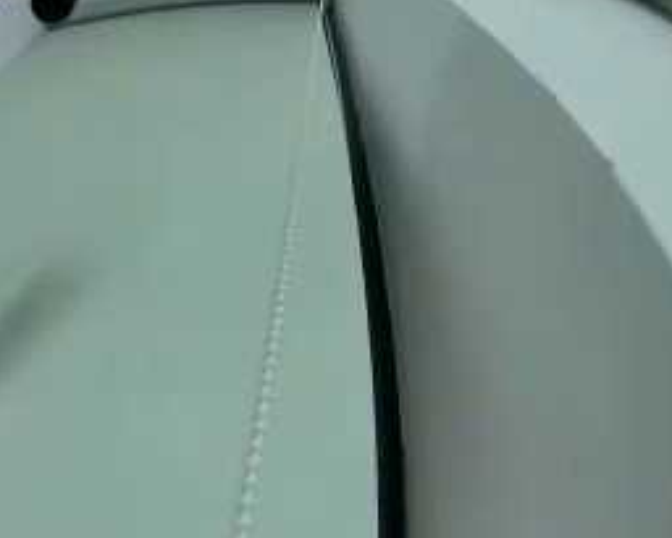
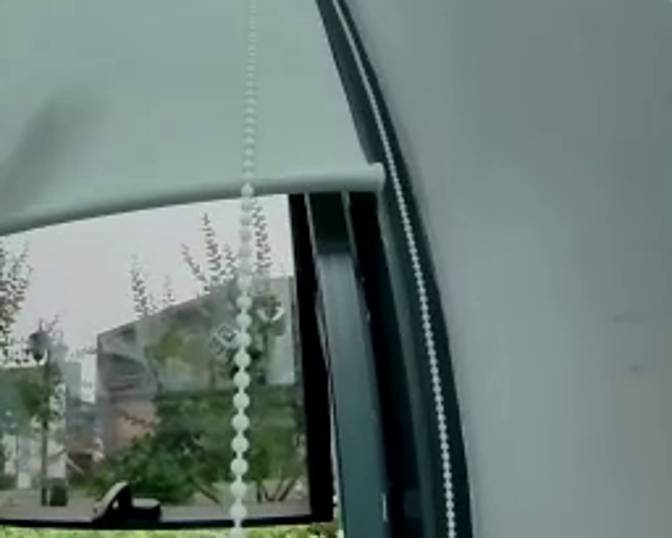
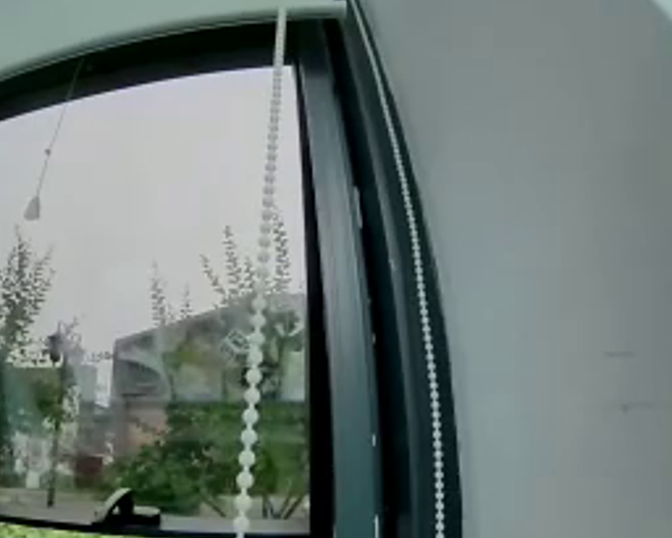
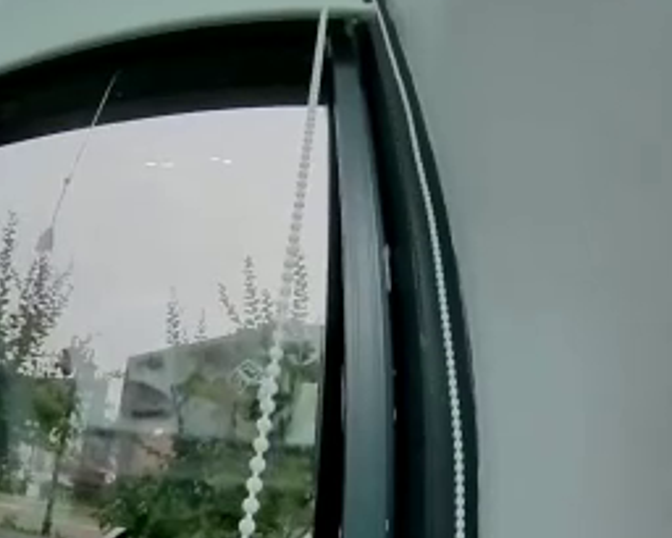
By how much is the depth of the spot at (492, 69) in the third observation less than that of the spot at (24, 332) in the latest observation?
29.2 cm
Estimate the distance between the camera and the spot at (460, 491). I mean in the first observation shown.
17.6 cm
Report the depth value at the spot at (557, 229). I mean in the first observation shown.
13.6 cm
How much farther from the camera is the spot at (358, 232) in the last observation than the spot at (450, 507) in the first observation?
18.5 cm
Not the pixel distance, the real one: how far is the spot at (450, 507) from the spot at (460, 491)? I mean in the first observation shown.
1.5 cm
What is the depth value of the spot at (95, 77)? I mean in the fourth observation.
53.7 cm
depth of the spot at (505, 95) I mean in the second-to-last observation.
20.6 cm
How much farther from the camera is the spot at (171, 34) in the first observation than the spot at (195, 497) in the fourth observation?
26.3 cm
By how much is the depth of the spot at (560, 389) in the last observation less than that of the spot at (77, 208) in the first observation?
19.7 cm
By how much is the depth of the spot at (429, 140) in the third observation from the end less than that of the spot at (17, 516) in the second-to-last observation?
15.3 cm
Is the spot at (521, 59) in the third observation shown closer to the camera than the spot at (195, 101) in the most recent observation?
Yes
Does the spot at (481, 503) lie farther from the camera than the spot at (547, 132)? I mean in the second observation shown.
Yes
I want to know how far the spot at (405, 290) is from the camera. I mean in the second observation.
29.6 cm
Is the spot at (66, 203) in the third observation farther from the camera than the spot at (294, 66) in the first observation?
No
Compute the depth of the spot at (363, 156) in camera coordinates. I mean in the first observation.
50.4 cm
